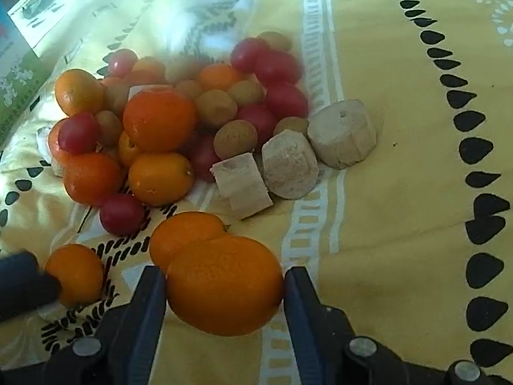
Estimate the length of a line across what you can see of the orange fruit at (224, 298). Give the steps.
Real span: about 3.4 cm
Opposite edges: (224, 235), (224, 335)
Span in pixels = 335 - 235 = 100 px
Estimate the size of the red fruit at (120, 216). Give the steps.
Real span: about 2.6 cm
Opposite edges: (114, 234), (128, 195)
Span in pixels = sqrt((128 - 114)^2 + (234 - 195)^2) = 41 px
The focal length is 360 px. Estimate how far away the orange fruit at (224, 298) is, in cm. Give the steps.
Distance = focal length * real span / span in pixels = 360 * 3.4 / 100 = 12.2 cm
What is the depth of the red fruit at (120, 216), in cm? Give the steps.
Distance = focal length * real span / span in pixels = 360 * 2.6 / 41 = 22.8 cm
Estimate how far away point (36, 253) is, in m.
0.229
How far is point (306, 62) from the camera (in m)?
0.236
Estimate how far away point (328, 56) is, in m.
0.228
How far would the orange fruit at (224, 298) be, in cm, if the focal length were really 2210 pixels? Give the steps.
Distance = focal length * real span / span in pixels = 2210 * 3.4 / 100 = 75.1 cm
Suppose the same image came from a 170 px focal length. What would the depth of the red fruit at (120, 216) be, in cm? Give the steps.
Distance = focal length * real span / span in pixels = 170 * 2.6 / 41 = 10.8 cm
